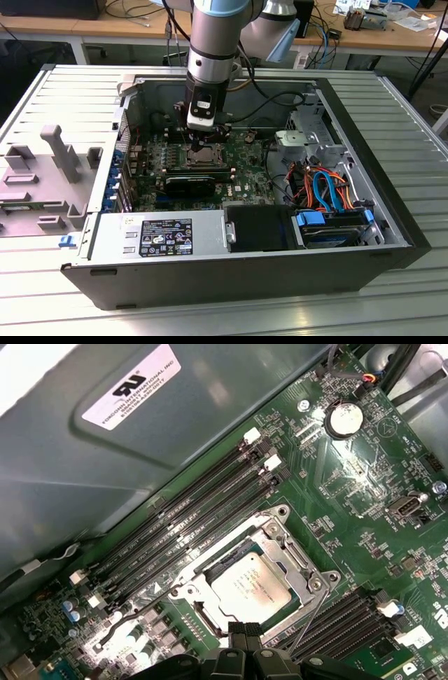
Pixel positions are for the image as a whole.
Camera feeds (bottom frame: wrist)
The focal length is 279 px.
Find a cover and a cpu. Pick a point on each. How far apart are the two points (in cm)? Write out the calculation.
Cover: pixel (282, 545), depth ≈ 18.2 cm
Cpu: pixel (251, 586), depth ≈ 18.3 cm
Offset across the image ≈ 3.4 cm
Depth offset = 18.3 − 18.2 = 0.1 cm
Total distance = √(offset across the image² + depth offset²) = √(3.4² + 0.1²) = 3.4 cm
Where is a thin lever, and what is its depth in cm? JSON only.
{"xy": [309, 621], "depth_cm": 17.3}
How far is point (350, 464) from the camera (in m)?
0.18
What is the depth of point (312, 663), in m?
0.10
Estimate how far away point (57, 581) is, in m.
0.20
